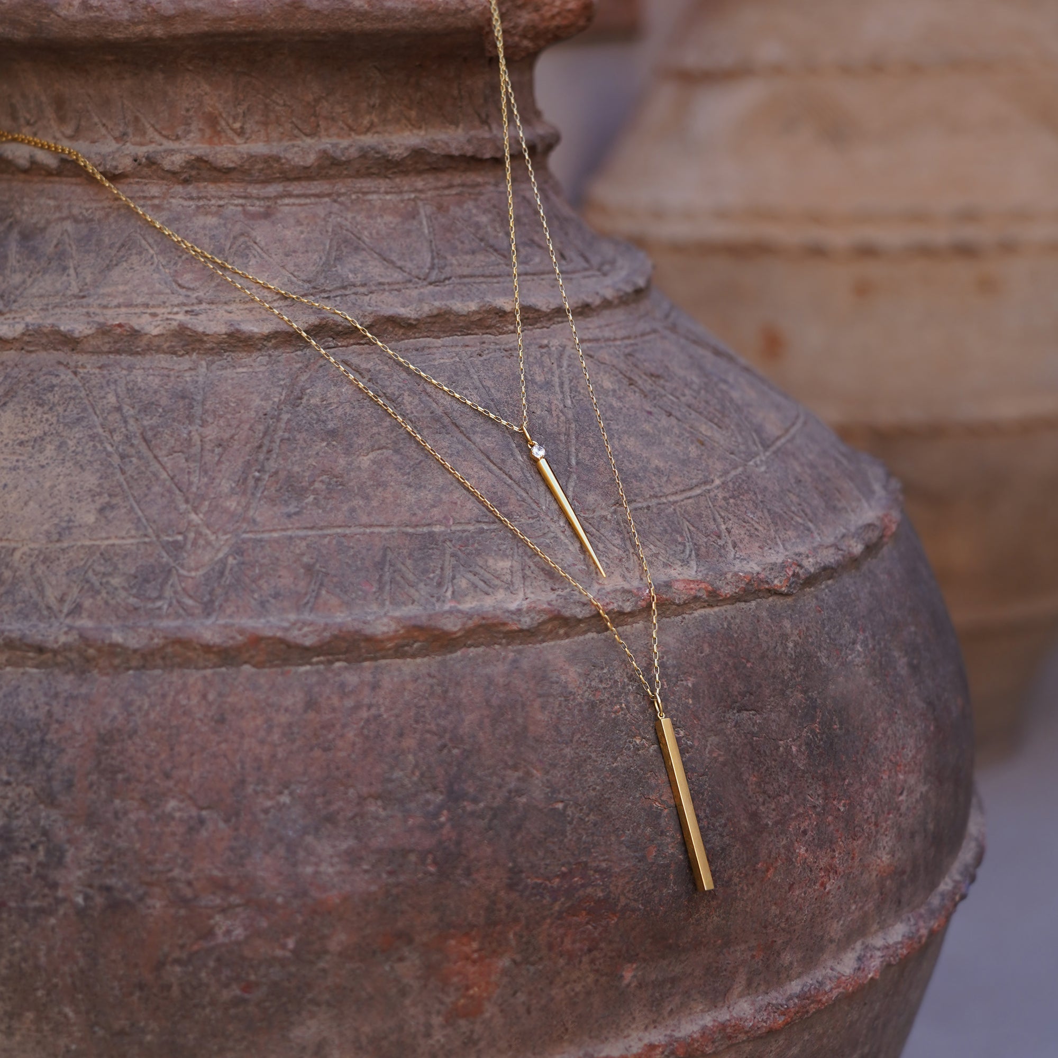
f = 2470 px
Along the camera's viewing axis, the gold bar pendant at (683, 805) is 523 millimetres out.
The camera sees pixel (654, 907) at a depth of 524 millimetres.
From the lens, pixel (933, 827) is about 589 millimetres away.
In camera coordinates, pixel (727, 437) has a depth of 582 millimetres.
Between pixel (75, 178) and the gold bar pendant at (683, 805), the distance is 202 millimetres.
